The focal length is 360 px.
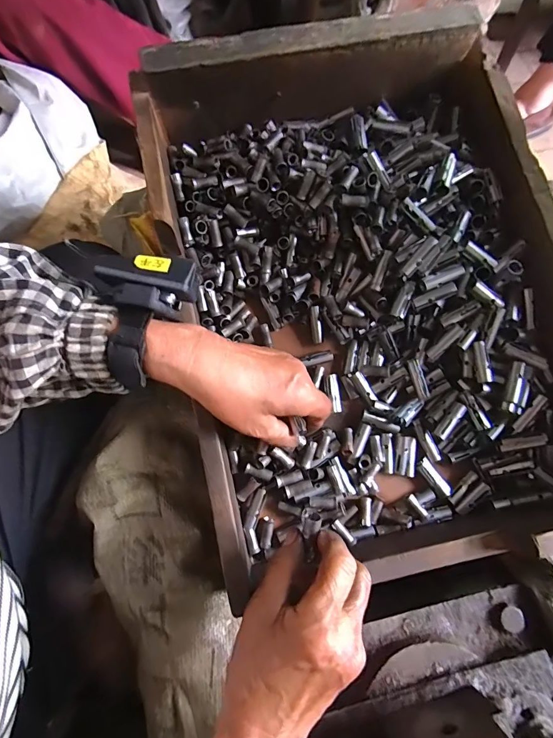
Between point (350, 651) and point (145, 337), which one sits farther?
point (145, 337)

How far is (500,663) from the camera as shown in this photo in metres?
0.276

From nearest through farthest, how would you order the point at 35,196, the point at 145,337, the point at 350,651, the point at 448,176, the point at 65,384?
the point at 350,651 → the point at 145,337 → the point at 65,384 → the point at 448,176 → the point at 35,196

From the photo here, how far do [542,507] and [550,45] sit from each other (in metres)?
1.052

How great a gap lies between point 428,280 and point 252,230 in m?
0.175

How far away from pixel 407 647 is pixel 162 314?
0.319 m

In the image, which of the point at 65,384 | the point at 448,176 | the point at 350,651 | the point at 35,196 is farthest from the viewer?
the point at 35,196

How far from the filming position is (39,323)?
241 mm

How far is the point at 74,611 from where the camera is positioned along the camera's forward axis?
510mm

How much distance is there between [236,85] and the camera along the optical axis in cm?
33.3

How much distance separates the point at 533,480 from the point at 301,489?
0.210m

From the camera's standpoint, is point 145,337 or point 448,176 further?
point 448,176

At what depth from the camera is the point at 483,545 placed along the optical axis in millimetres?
288

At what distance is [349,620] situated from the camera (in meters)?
0.219

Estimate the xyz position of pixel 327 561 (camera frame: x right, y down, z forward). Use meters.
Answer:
(0.032, 0.122, 0.230)

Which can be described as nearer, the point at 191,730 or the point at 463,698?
the point at 463,698

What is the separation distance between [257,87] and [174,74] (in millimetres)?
76

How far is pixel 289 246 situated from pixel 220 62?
0.159 metres

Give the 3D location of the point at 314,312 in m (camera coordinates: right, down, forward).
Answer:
(0.038, -0.056, 0.360)

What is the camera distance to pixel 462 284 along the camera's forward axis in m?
0.328

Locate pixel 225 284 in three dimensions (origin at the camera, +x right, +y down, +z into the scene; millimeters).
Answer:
(-50, -84, 362)

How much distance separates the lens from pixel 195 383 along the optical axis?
25.4 cm

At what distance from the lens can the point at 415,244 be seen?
327 millimetres
